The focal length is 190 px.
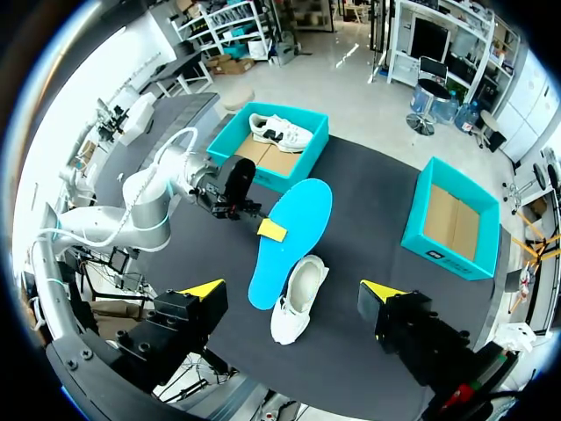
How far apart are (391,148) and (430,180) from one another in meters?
1.342

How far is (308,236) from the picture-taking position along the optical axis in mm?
275

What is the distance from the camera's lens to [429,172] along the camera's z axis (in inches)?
17.07

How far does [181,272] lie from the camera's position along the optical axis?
2.144 ft

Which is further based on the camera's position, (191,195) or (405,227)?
(405,227)

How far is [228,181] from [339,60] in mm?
3377

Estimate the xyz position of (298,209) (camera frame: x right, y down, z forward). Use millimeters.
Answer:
(26, -1, 278)

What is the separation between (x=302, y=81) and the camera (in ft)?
7.031

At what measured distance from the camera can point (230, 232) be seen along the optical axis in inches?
25.92

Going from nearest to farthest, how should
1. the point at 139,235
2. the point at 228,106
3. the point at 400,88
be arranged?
the point at 139,235 < the point at 228,106 < the point at 400,88

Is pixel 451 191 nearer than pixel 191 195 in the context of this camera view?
No

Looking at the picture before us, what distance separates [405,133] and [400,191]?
1.514 m

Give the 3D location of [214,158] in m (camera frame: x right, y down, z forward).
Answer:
(-0.263, -0.206, 0.682)

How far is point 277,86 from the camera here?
7.211 feet

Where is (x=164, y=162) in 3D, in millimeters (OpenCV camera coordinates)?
(-253, -106, 335)

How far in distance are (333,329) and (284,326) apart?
157 millimetres

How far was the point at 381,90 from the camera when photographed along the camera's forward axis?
1.811 metres

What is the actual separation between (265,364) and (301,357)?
5.08 inches

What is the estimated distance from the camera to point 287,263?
0.287 m

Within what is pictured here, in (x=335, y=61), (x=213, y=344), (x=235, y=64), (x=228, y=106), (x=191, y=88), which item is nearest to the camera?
(x=213, y=344)

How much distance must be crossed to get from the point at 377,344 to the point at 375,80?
294.1cm

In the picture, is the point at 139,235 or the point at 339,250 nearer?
the point at 139,235

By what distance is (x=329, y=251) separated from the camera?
1.816ft
